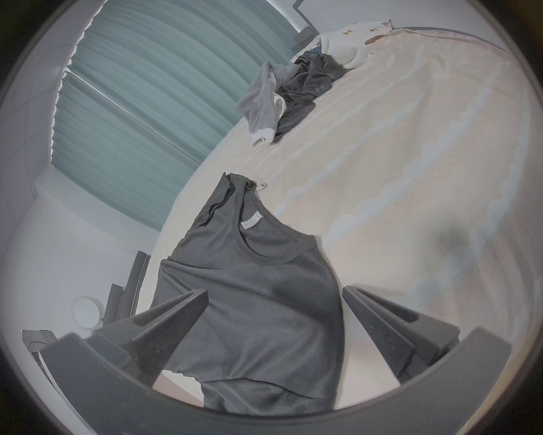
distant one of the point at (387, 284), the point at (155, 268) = point at (155, 268)
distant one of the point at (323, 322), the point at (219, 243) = point at (219, 243)
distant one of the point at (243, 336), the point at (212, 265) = point at (212, 265)
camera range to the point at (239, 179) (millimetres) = 295
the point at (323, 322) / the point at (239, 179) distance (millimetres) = 277
